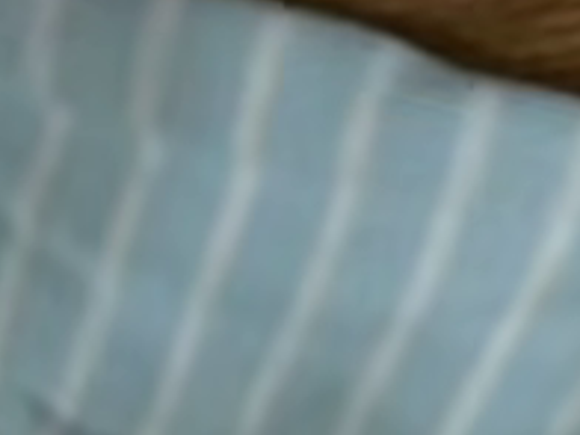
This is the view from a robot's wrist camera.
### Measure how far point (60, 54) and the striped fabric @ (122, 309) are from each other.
Roughly 0.027 metres.

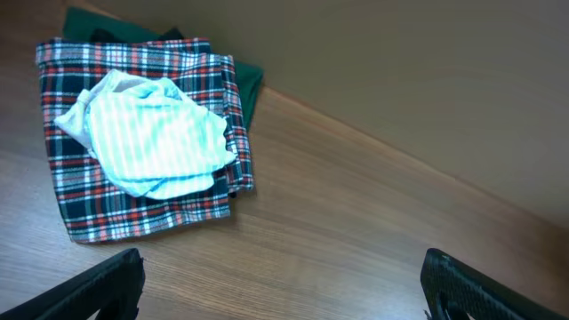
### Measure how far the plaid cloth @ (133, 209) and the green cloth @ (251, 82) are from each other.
Roughly 0.275 metres.

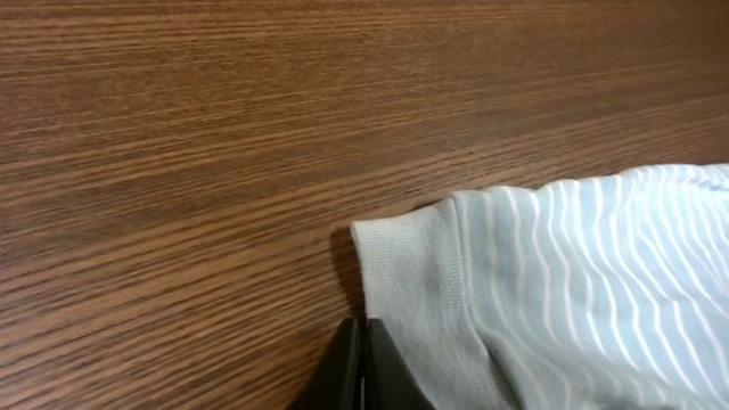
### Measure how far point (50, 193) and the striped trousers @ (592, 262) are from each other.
Roughly 0.175 metres.

